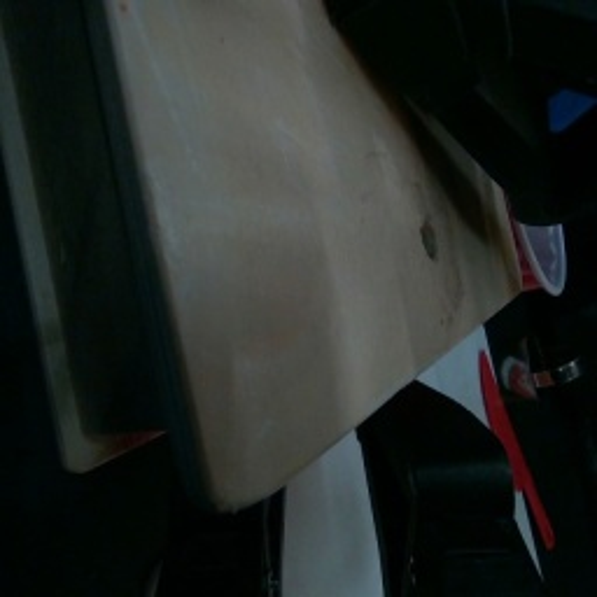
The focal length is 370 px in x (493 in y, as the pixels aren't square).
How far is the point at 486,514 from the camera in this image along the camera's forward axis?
70mm

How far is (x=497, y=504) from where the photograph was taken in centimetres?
7.0

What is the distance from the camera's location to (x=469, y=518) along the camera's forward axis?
0.230 feet
